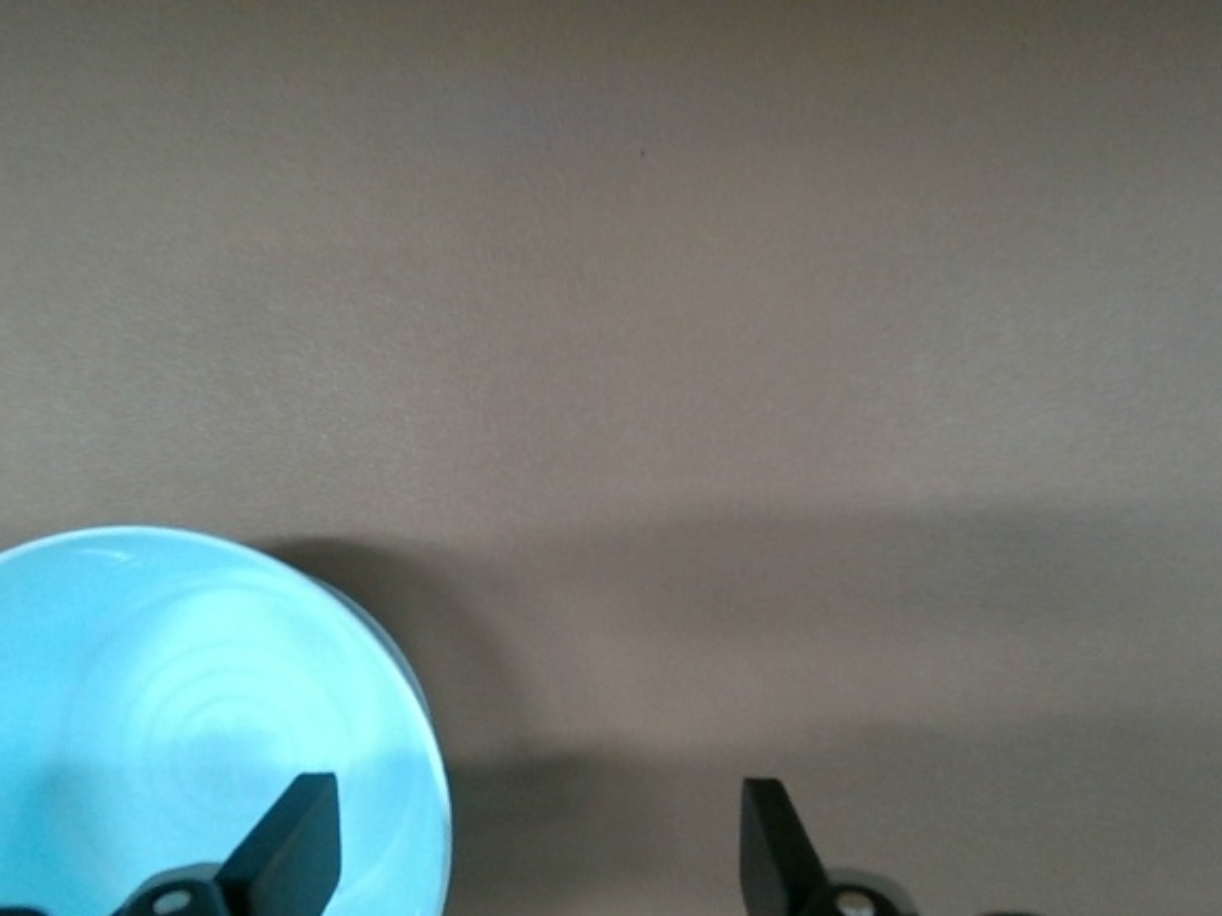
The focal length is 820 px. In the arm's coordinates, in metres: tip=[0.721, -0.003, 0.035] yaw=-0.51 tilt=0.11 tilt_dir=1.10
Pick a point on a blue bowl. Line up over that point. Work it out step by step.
Blue bowl: at (153, 739)
Going straight down, the gripper lands at: (556, 750)
Offset right in the picture ≈ -0.094 m
Offset up in the picture ≈ 0.007 m
Picture right, in the arm's axes = (cos(yaw), sin(yaw)) = (cos(-0.51), sin(-0.51)) = (0.873, -0.488)
Picture up, in the arm's axes = (-sin(yaw), cos(yaw)) = (0.488, 0.873)
Move = offset right · picture right + offset up · picture up = -0.094 · (0.873, -0.488) + 0.007 · (0.488, 0.873) = (-0.079, 0.052) m
Goal = tip + move = (0.721, -0.003) + (-0.079, 0.052) = (0.642, 0.049) m
Distance to move = √((-0.079)² + 0.052²) = 0.095 m
Lined up to begin with (within 0.02 m)? 0.095 ≥ 0.02, so no
